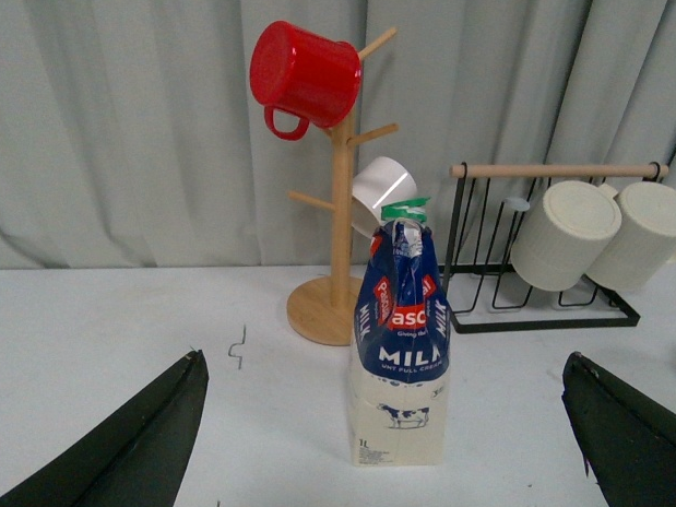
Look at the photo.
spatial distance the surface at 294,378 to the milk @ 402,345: 0.20 metres.
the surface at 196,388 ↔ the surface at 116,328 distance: 0.47 metres.
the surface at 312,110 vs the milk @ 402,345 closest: The milk @ 402,345.
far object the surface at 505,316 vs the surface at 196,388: The surface at 505,316.
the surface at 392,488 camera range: 0.34 metres.
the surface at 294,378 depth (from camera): 0.43 metres.
